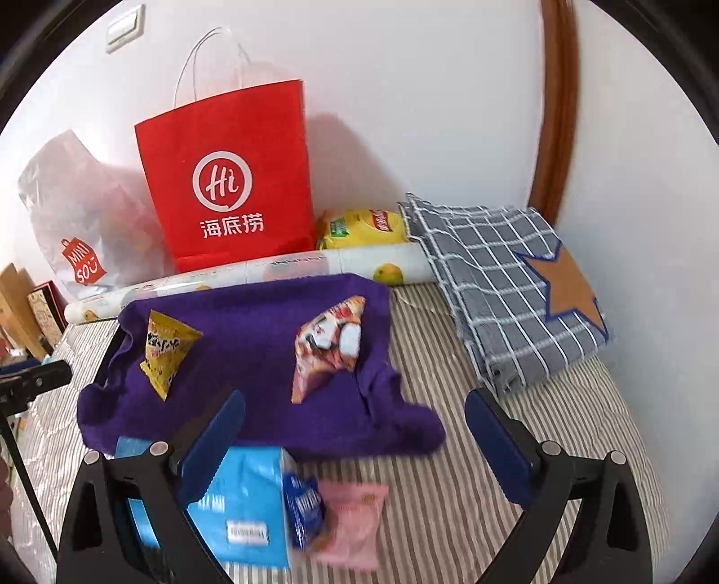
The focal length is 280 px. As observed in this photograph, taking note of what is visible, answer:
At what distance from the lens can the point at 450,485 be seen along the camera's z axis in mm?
187

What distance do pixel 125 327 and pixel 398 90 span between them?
1.760 ft

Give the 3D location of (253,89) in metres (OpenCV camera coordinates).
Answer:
(-0.112, -0.247, 0.216)

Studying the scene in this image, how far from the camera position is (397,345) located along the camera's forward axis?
304 millimetres

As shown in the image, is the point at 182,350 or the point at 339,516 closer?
the point at 339,516

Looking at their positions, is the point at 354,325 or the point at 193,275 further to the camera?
the point at 193,275

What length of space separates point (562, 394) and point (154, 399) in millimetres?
458

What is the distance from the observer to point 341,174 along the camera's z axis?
428mm

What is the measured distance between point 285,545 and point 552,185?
668mm

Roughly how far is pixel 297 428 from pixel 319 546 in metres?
0.108

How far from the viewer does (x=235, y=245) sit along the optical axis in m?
0.356

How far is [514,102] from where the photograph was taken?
0.339 meters

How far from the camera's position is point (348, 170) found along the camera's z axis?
424 millimetres

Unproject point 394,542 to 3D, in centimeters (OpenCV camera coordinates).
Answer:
(3.0, 17.4, 15.4)

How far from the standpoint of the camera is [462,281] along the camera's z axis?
286mm

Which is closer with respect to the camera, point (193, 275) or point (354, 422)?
point (354, 422)

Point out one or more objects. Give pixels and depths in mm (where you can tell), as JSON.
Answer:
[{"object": "yellow chip bag", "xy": [359, 229], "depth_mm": 405}, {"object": "white plastic bag", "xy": [76, 225]}, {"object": "rolled printed sheet", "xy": [269, 270], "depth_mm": 334}, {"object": "pale pink packet", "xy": [350, 521], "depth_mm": 158}, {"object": "pink-and-white panda packet", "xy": [327, 346], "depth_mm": 226}, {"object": "red paper bag", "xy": [228, 180], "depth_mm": 292}]

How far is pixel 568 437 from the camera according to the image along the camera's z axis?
20.1 cm
